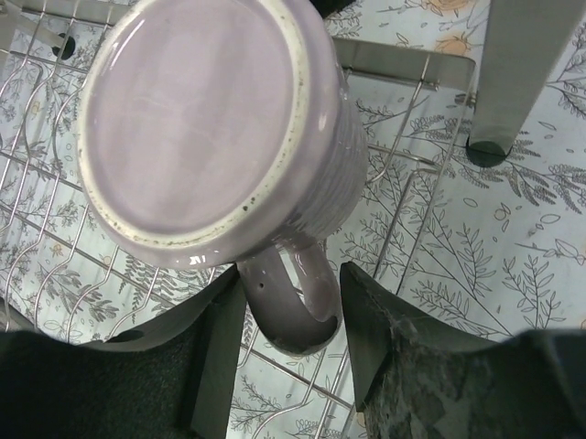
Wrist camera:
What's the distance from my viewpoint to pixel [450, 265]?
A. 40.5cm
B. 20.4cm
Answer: B. 20.4cm
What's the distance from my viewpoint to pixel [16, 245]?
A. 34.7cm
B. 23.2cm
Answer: A. 34.7cm
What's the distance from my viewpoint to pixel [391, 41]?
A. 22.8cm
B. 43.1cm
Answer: A. 22.8cm
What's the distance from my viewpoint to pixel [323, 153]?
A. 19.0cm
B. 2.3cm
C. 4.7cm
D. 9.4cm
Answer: D. 9.4cm
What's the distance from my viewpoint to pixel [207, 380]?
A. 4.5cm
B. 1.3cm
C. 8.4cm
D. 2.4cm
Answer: C. 8.4cm
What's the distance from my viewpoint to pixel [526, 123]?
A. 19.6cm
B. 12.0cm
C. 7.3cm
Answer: A. 19.6cm
